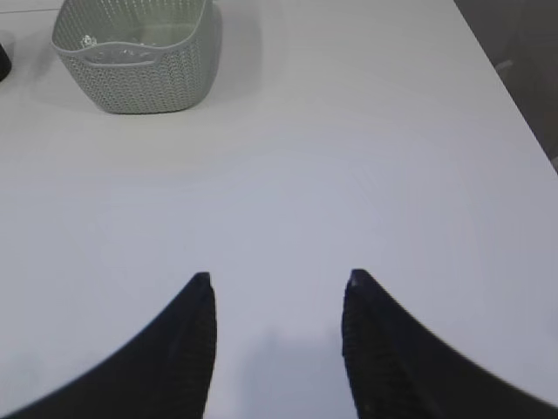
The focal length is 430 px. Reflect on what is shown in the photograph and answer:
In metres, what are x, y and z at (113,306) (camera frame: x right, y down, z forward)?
(-0.136, 0.093, 0.351)

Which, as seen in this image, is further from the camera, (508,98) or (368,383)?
(508,98)

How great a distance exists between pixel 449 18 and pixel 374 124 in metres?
0.24

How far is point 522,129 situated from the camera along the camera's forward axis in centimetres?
46.1

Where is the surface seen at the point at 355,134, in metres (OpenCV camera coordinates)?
(0.081, -0.062, 0.464)

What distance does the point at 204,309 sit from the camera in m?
0.10

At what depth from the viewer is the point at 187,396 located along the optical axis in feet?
0.29

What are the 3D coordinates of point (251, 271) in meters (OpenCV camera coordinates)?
(-0.025, 0.068, 0.367)

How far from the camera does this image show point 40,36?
23.46 inches

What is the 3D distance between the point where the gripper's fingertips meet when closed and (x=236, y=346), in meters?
0.23

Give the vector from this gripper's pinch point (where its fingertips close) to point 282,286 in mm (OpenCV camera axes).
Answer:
(3, 53, 237)

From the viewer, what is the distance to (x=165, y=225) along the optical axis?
0.40 meters

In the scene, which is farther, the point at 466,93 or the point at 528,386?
the point at 466,93

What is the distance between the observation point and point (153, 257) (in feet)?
1.24

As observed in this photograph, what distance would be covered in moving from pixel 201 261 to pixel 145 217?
75mm

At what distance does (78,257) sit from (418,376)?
0.37m

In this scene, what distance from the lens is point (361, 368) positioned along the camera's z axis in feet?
0.33

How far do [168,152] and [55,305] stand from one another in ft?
0.60

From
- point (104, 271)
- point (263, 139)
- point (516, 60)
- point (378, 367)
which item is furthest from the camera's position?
point (516, 60)

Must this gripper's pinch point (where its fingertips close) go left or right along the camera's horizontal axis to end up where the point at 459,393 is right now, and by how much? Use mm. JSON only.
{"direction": "right", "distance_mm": 28}

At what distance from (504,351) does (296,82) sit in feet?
1.16

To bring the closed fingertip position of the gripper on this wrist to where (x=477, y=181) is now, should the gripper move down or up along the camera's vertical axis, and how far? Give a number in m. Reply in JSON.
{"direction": "up", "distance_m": 0.036}

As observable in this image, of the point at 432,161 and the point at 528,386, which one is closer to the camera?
the point at 528,386

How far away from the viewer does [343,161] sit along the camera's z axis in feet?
1.45

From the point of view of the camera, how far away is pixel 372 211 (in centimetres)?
40.2

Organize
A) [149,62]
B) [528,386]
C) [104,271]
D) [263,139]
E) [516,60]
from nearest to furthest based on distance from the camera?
[528,386]
[104,271]
[149,62]
[263,139]
[516,60]

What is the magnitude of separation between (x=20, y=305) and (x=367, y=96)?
40.4cm
